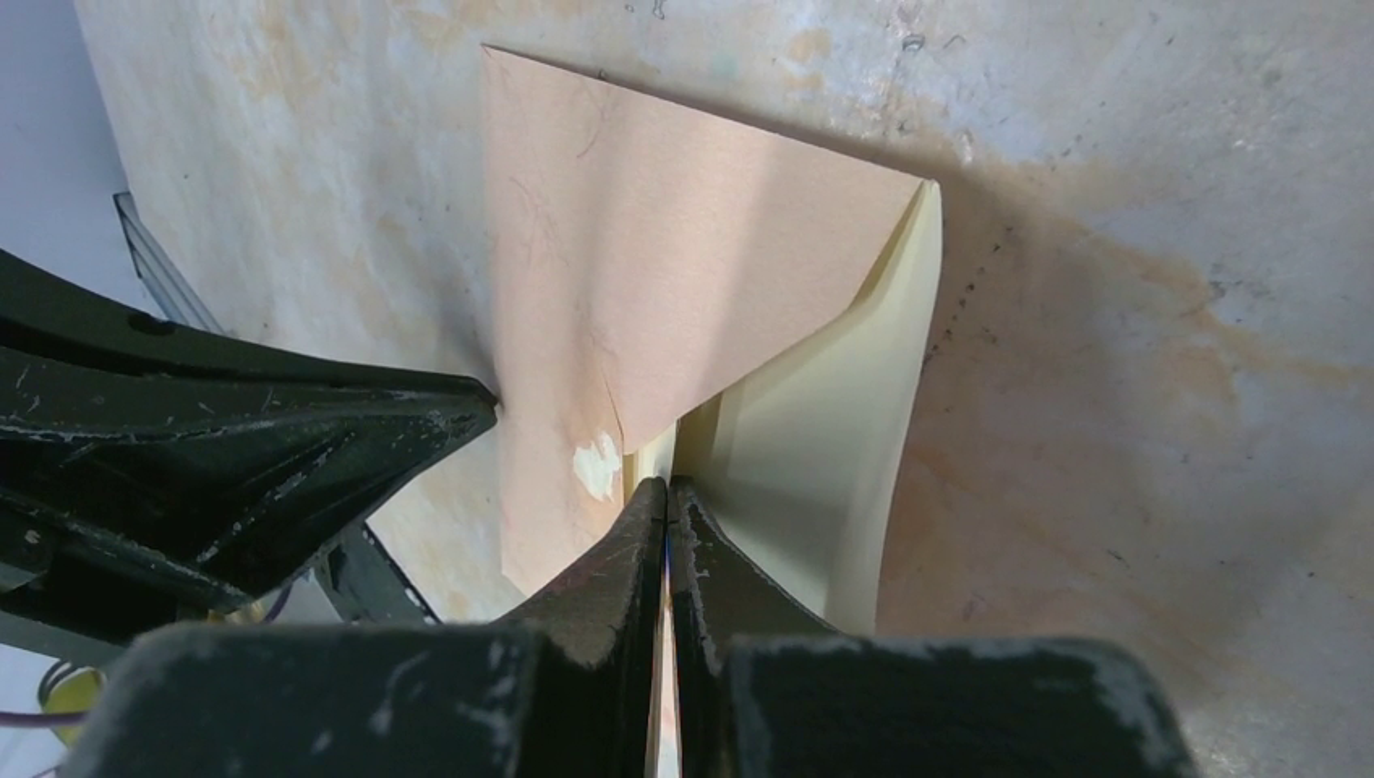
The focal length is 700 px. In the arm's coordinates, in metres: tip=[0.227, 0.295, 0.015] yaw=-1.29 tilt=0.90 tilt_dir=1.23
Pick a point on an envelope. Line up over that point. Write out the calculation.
Envelope: at (718, 252)
Where the gripper would land: (680, 484)
Error right in the image ≈ 0.013 m
Error up in the image ≈ 0.053 m
Image right, in the arm's axes = (cos(yaw), sin(yaw)) = (cos(-1.29), sin(-1.29)) = (0.277, -0.961)
Image up, in the arm's axes = (-sin(yaw), cos(yaw)) = (0.961, 0.277)
Move = error right × image right + error up × image up = 0.013 × (0.277, -0.961) + 0.053 × (0.961, 0.277) = (0.055, 0.002) m
Goal = tip + move = (0.227, 0.295) + (0.055, 0.002) = (0.282, 0.297) m
Length of the move = √(0.055² + 0.002²) = 0.055 m
Lined up before moving (within 0.02 m)? 0.055 ≥ 0.02, so no
